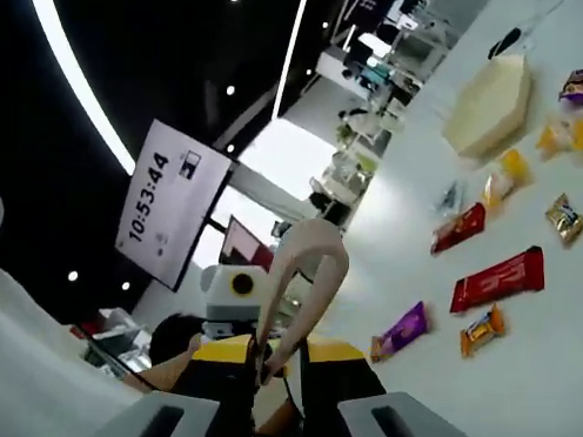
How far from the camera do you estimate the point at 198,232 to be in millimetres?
833

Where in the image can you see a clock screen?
(166, 204)

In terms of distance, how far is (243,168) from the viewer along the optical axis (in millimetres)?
5322

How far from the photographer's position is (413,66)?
5.265 feet

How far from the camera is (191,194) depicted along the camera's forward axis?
2.601 ft

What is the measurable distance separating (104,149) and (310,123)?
459.5 centimetres

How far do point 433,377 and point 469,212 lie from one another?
0.582 ft

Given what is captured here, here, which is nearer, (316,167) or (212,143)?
(212,143)

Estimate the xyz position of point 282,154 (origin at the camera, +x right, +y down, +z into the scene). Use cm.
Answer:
(-18.9, -143.1, 542.9)

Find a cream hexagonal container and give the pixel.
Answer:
[491,105]

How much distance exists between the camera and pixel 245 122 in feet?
15.341

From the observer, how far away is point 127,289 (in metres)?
3.842

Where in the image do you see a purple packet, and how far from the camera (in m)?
(401, 330), 0.223 m

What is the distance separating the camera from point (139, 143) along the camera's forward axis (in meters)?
2.630

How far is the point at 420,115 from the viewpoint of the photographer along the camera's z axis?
71.2 centimetres

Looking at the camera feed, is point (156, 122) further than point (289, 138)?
No

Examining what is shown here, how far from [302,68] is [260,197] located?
10.955ft

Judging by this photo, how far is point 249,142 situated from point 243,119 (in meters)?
0.960

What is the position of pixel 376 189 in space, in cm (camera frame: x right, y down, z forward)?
(26.8, -9.0, 74.7)

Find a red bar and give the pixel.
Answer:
(497, 278)

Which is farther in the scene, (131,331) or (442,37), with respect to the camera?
(131,331)
